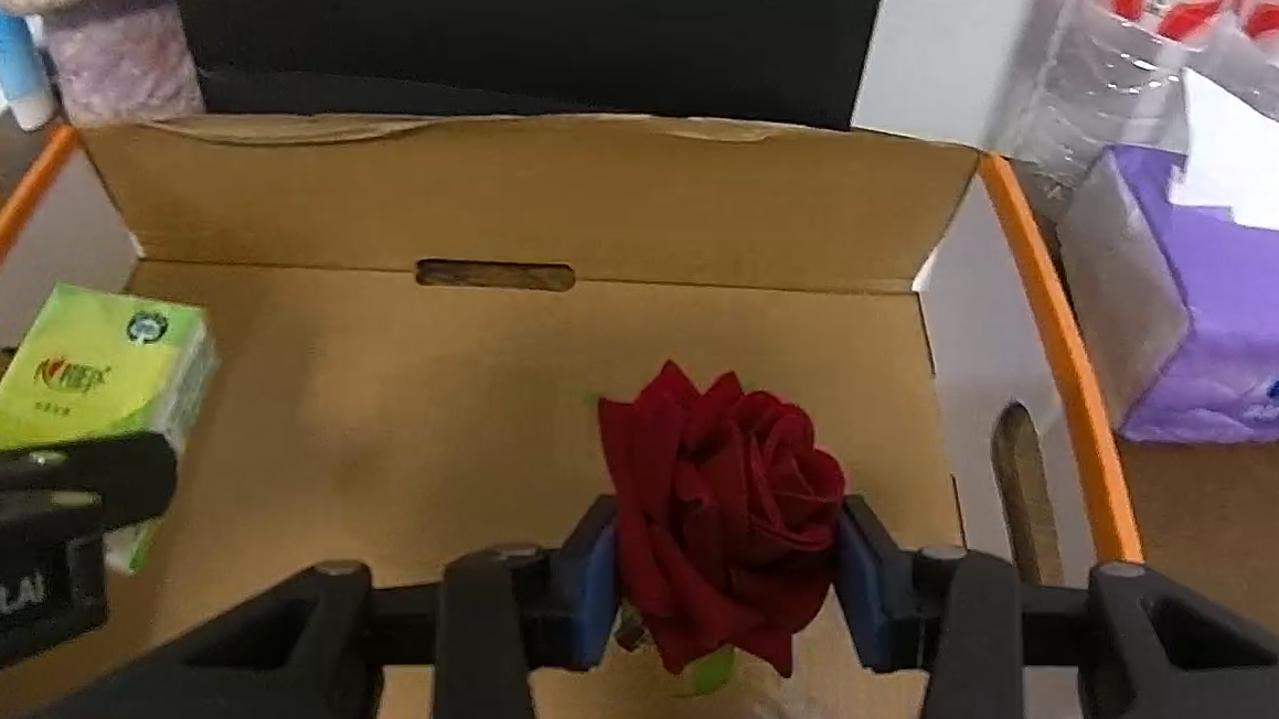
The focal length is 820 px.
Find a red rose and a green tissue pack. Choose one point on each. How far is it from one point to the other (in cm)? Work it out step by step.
Red rose: at (726, 483), depth ≈ 12.7 cm
Green tissue pack: at (107, 364), depth ≈ 14.9 cm
Difference across the image ≈ 14.4 cm
Depth difference = 14.9 - 12.7 = 2.2 cm
Straight-line distance = √(difference across the image² + depth difference²) = √(14.4² + 2.2²) = 14.6 cm
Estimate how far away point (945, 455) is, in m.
0.256
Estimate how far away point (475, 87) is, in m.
0.254
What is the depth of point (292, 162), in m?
0.250
